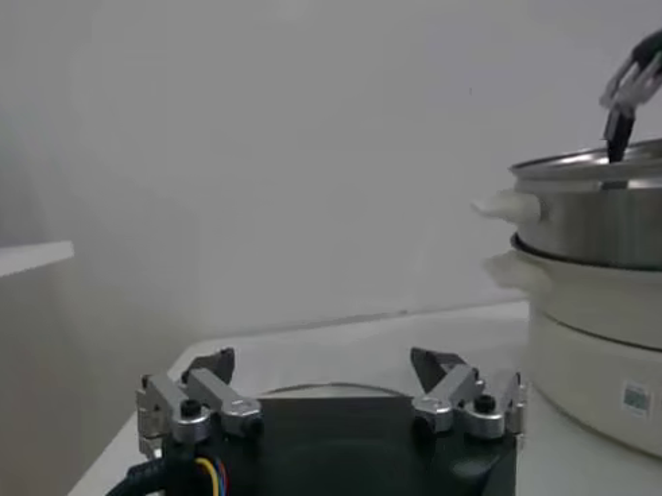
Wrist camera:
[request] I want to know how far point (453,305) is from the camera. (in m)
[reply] 0.714 meters
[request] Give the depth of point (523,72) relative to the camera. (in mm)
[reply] 642 millimeters
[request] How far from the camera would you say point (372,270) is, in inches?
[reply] 27.8 inches
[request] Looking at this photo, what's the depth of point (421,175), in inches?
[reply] 26.6 inches
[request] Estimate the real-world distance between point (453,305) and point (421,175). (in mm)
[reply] 209 millimeters
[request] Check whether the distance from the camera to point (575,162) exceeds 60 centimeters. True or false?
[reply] false
